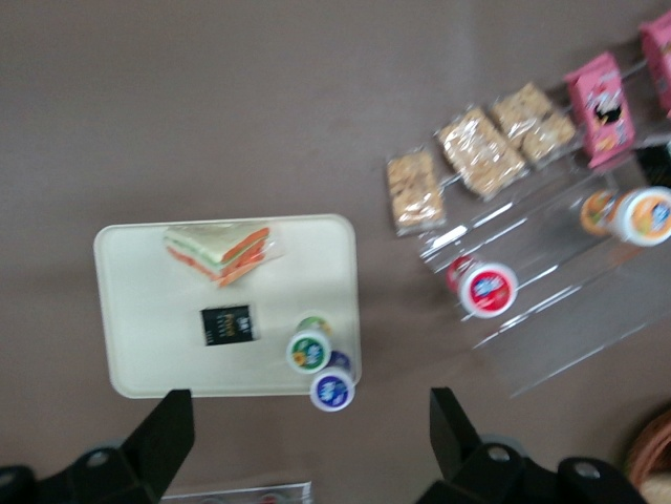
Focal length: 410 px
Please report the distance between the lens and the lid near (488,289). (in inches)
16.2 in.
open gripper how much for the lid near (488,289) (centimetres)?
5.9 cm.
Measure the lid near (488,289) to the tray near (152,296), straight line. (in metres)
0.474 m.
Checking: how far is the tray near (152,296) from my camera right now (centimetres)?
60.4 cm.
